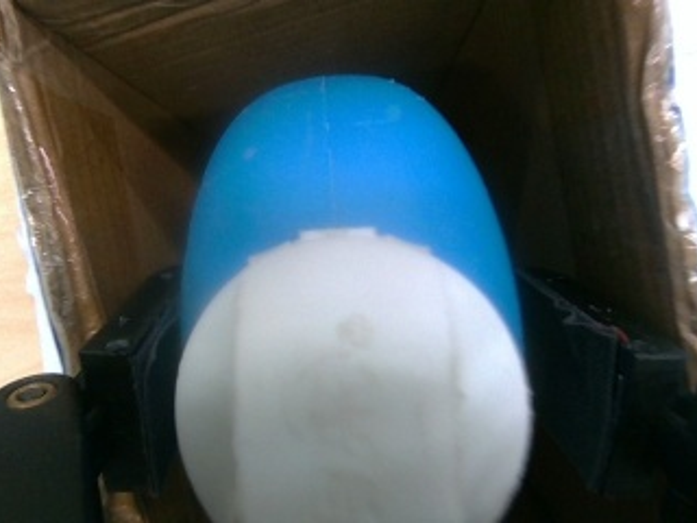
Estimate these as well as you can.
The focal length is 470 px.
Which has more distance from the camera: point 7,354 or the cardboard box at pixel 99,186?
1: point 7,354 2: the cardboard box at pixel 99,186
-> 1
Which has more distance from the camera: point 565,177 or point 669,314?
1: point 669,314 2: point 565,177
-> 2
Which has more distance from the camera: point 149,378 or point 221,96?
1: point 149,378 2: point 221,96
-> 2
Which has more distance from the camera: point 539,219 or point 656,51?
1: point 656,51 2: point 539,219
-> 2
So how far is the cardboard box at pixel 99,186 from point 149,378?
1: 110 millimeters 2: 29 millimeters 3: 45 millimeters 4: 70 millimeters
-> 3
